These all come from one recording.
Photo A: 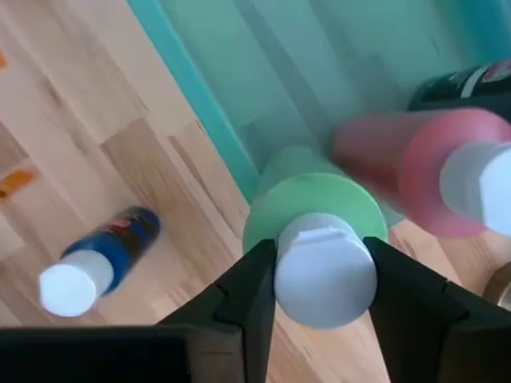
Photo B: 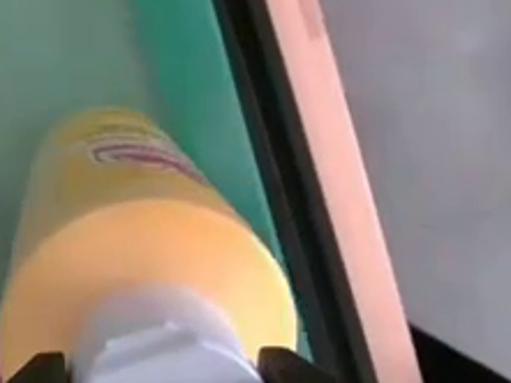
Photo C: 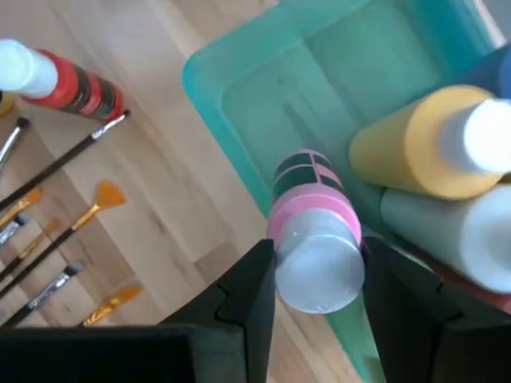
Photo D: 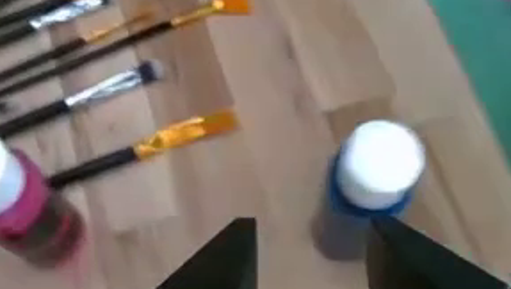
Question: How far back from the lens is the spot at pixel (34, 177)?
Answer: around 22.2 centimetres

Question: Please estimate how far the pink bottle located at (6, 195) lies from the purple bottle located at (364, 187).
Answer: around 12.5 centimetres

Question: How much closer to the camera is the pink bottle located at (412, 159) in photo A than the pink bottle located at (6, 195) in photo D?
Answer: 8.1 centimetres

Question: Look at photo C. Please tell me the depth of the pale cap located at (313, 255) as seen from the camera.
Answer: around 9.5 centimetres

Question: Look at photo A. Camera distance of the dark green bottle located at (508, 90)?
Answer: around 14.1 centimetres

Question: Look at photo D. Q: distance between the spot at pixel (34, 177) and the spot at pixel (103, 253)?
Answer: around 7.4 centimetres

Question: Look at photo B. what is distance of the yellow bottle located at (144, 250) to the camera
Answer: around 11.6 centimetres

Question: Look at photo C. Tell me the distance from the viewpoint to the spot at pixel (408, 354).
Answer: around 6.7 centimetres

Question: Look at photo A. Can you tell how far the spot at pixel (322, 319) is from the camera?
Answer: around 8.9 centimetres

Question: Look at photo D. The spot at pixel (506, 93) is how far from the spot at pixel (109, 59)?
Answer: around 21.3 centimetres

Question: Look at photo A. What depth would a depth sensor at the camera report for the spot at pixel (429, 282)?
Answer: around 7.0 centimetres

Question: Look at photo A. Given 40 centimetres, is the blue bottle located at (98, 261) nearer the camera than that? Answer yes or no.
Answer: yes

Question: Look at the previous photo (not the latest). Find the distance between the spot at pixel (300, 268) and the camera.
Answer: around 9.7 centimetres

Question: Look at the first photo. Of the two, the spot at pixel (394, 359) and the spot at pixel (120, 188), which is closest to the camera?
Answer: the spot at pixel (394, 359)

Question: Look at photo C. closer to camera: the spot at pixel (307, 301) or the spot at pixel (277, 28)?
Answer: the spot at pixel (307, 301)

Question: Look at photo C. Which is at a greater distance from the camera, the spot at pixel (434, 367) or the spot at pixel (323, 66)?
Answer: the spot at pixel (323, 66)

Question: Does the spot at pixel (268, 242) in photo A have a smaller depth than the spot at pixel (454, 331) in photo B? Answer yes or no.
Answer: yes

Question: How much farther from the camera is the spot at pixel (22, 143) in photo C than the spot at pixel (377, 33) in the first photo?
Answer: 6.4 centimetres

